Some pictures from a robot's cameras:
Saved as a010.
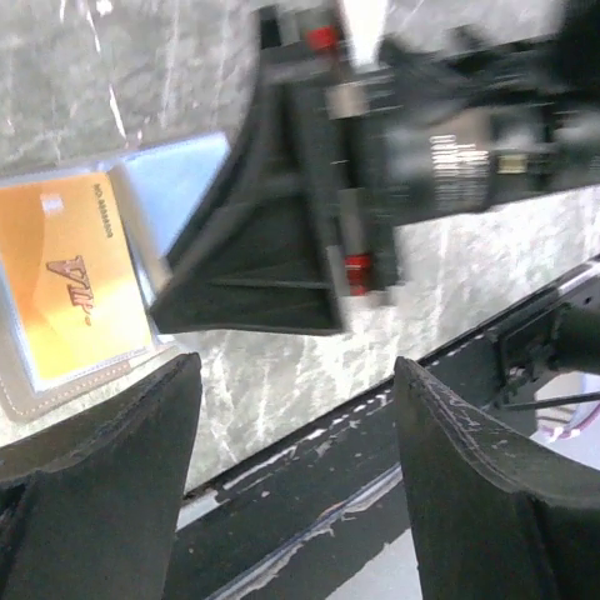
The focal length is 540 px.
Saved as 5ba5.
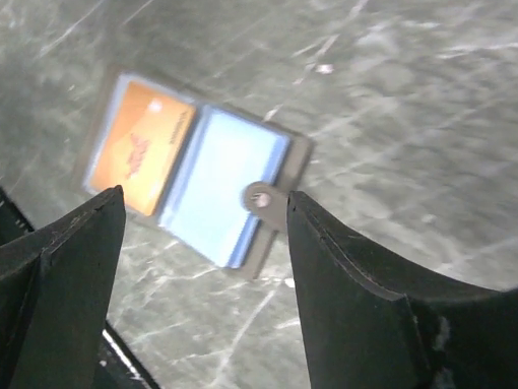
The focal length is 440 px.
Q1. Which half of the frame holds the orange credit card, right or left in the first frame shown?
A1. Left.

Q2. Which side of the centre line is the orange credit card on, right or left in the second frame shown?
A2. Left.

